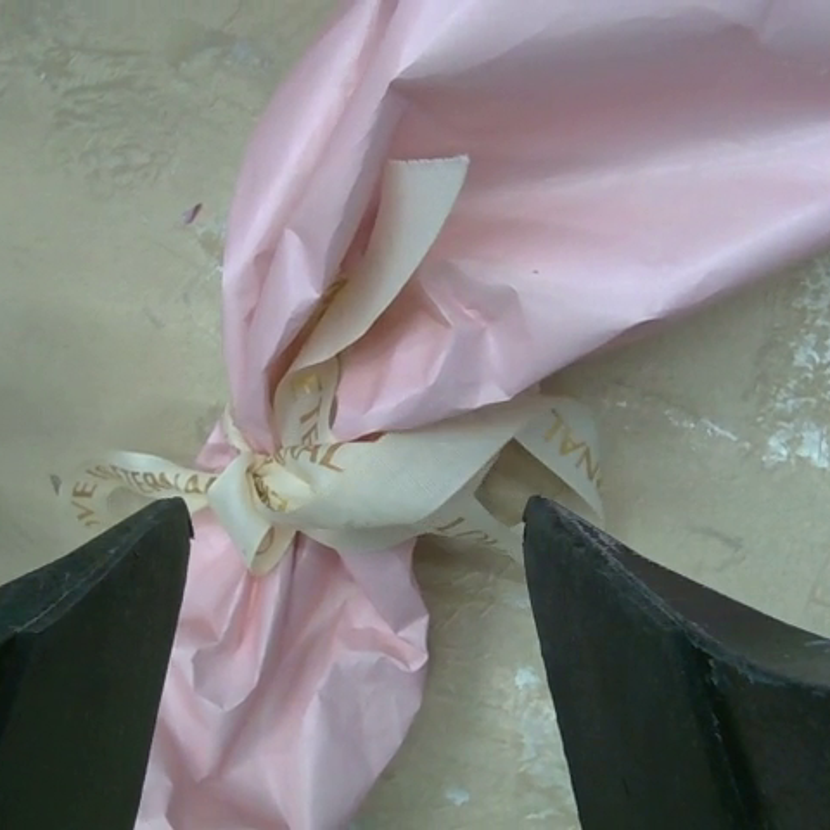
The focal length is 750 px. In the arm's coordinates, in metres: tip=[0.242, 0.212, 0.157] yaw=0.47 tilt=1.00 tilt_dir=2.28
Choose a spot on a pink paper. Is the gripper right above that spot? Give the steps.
Pink paper: at (692, 137)
Spot straight below the gripper: (465, 547)
Gap right in the image ≈ 0.071 m
Gap up in the image ≈ 0.097 m
Image right, in the arm's axes = (cos(yaw), sin(yaw)) = (cos(0.47), sin(0.47)) = (0.892, 0.453)
Image up, in the arm's axes = (-sin(yaw), cos(yaw)) = (-0.453, 0.892)
Move = gap right · image right + gap up · image up = 0.071 · (0.892, 0.453) + 0.097 · (-0.453, 0.892) = (0.019, 0.119) m
Target = tip + move = (0.242, 0.212) + (0.019, 0.119) = (0.261, 0.331) m
Distance to move = √(0.019² + 0.119²) = 0.121 m
Lined up (within 0.02 m)? 0.121 ≥ 0.02, so no
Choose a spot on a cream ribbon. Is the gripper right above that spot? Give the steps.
Cream ribbon: at (377, 491)
Spot straight below the gripper: (465, 547)
Gap right in the image ≈ -0.013 m
Gap up in the image ≈ 0.016 m
Image right, in the arm's axes = (cos(yaw), sin(yaw)) = (cos(0.47), sin(0.47)) = (0.892, 0.453)
Image up, in the arm's axes = (-sin(yaw), cos(yaw)) = (-0.453, 0.892)
Move = gap right · image right + gap up · image up = -0.013 · (0.892, 0.453) + 0.016 · (-0.453, 0.892) = (-0.019, 0.008) m
Target = tip + move = (0.242, 0.212) + (-0.019, 0.008) = (0.223, 0.220) m
Distance to move = √((-0.019)² + 0.008²) = 0.021 m
Lined up (within 0.02 m)? 0.021 ≥ 0.02, so no
